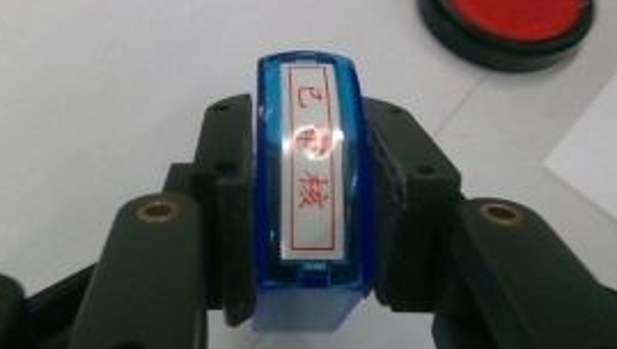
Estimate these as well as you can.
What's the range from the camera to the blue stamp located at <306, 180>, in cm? 9.1 cm
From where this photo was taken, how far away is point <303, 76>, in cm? 9.8 cm
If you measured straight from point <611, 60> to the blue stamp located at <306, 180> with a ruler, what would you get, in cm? 17.7 cm
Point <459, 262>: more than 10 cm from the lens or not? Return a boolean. false
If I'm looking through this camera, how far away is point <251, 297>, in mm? 90 mm
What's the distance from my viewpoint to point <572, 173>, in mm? 185 mm
